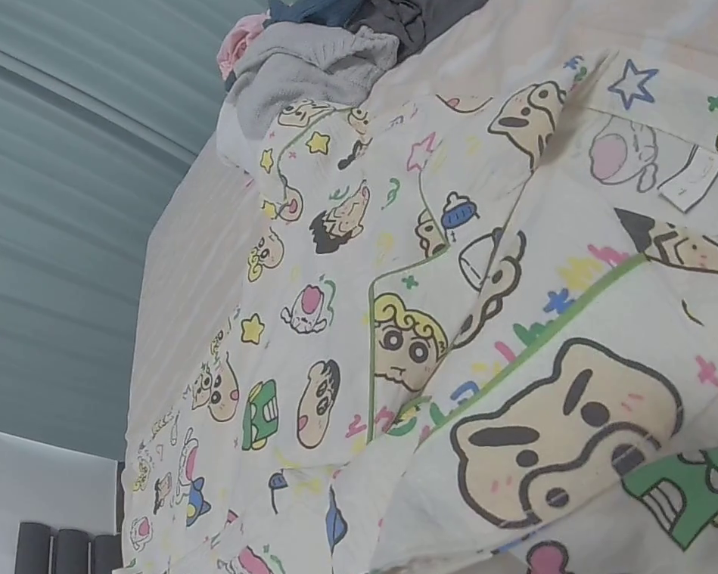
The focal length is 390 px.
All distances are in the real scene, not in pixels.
Query: Please estimate how far the point at <638, 72> lies from the point at <59, 507>.
Result: 225.5 cm
Query: What is the depth value of the point at <480, 107>?
Result: Roughly 21.9 cm.
Query: Where along the depth axis is the point at <168, 404>, counting from the camera?
Result: 43.1 cm from the camera.
Query: Give me the depth of the point at <638, 72>.
Result: Depth: 14.9 cm.
Query: What's the camera depth reading for the point at <376, 341>?
Result: 17.3 cm or so.
Query: The point at <187, 284> closer than the point at <59, 507>? (Y/N)
Result: Y
Query: Need depth of the point at <74, 265> from the camera.
Result: Its depth is about 143.5 cm.
